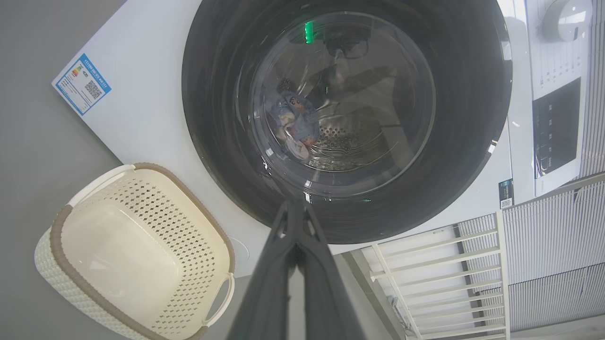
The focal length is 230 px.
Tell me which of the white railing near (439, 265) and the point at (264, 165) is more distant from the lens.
The white railing near (439, 265)

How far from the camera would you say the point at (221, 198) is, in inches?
About 19.5 in

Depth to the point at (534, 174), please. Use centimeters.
About 40.1 cm

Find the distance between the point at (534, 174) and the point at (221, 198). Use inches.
About 23.6 in

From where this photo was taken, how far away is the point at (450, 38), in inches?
About 11.2 in

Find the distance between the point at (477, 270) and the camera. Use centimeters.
About 164.6 cm

